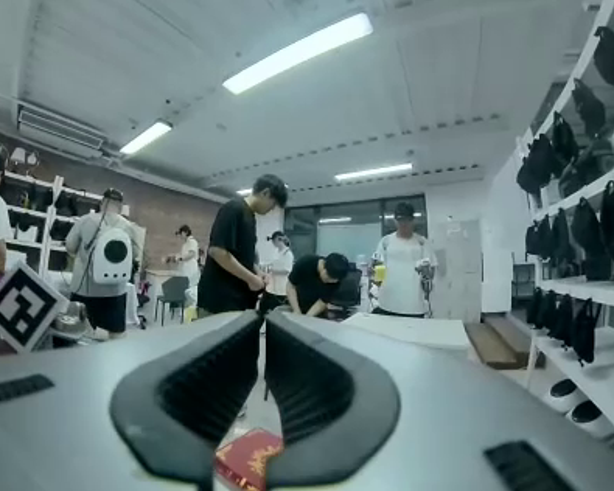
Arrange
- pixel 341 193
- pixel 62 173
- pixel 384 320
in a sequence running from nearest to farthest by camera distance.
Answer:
pixel 384 320 < pixel 62 173 < pixel 341 193

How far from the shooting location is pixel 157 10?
3.100 feet

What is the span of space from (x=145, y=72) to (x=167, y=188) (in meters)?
3.075

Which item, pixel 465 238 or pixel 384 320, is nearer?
pixel 384 320

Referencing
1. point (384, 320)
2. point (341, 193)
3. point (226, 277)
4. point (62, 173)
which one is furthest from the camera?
point (341, 193)

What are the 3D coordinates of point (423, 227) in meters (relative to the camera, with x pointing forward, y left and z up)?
(4.599, -2.343, 0.297)

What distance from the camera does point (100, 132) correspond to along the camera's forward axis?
7.990 ft

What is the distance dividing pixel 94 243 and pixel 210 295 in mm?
1120

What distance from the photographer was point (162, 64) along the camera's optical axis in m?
1.503

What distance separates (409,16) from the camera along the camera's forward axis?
1.112 meters

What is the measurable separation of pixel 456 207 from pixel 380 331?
12.513ft

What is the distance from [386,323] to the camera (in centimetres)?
167.6

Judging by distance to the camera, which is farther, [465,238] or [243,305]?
[465,238]

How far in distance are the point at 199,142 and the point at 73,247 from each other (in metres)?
2.483

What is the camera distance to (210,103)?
212.5 cm

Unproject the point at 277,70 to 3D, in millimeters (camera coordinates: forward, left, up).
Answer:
(1393, 176, 1260)

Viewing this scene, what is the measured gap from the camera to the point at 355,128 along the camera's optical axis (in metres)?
2.873

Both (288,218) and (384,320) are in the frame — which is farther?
(288,218)

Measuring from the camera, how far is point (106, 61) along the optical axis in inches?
50.33

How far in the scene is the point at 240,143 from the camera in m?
3.255

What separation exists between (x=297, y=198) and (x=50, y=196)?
485.0 centimetres

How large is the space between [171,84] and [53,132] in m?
2.090

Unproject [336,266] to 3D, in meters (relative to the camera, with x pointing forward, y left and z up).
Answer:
(1.884, -0.233, -0.166)
